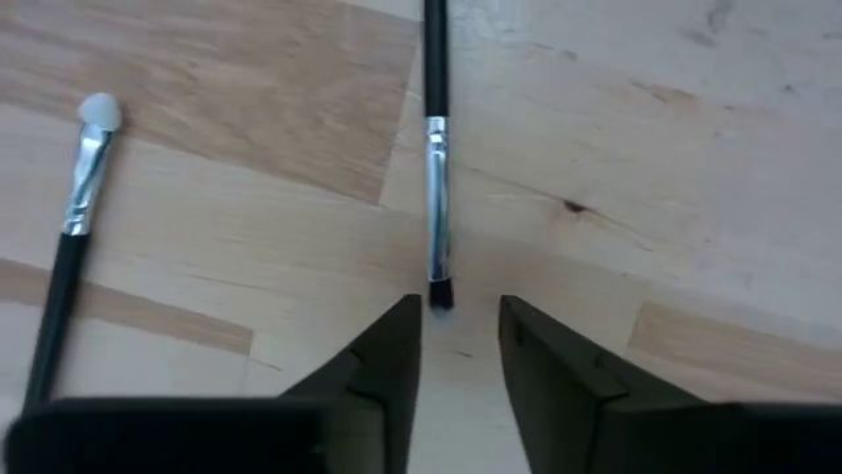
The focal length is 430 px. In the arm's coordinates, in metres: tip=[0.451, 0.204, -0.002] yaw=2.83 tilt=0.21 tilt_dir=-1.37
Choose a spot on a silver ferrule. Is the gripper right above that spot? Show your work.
Silver ferrule: at (436, 198)
Going straight down, the gripper lands at: (462, 304)
Error right in the picture ~ -0.007 m
Error up in the picture ~ 0.028 m
Picture right, in the arm's axes = (cos(yaw), sin(yaw)) = (cos(2.83), sin(2.83)) = (-0.952, 0.307)
Picture up, in the arm's axes = (-sin(yaw), cos(yaw)) = (-0.307, -0.952)
Move = error right * picture right + error up * picture up = -0.007 * (-0.952, 0.307) + 0.028 * (-0.307, -0.952) = (-0.002, -0.029) m
Goal = tip + move = (0.451, 0.204) + (-0.002, -0.029) = (0.449, 0.175) m
Distance to move = sqrt((-0.002)**2 + (-0.029)**2) = 0.029 m
Lined up (within 0.02 m)? 0.029 >= 0.02, so no
